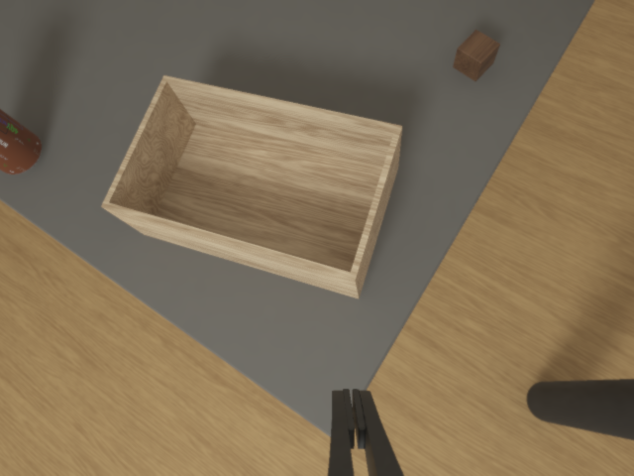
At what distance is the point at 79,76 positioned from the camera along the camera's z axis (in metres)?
0.540

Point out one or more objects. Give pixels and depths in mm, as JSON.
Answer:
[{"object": "block", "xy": [475, 55], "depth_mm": 447}, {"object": "bin", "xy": [260, 181], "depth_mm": 463}]

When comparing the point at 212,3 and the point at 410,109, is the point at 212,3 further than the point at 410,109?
Yes

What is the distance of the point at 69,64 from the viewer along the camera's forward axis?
1.796 ft

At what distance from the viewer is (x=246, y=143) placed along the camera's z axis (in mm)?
479

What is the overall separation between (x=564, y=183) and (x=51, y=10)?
119.0cm

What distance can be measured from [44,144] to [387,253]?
1.327 ft

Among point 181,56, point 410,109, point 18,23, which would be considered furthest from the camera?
point 18,23

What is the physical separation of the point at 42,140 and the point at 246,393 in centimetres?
81.8

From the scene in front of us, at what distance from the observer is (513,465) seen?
1027mm

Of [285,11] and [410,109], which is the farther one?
[285,11]

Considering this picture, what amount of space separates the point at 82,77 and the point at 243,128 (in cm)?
22.7

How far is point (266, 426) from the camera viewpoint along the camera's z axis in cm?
111.8

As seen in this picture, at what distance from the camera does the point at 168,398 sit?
1170 mm

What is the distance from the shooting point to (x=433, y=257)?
1.379ft

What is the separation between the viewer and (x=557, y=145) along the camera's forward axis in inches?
49.14

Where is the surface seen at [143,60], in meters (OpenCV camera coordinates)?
(-0.204, -0.208, 0.535)

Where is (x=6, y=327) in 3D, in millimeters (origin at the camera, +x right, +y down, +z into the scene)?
(-878, 253, 1287)
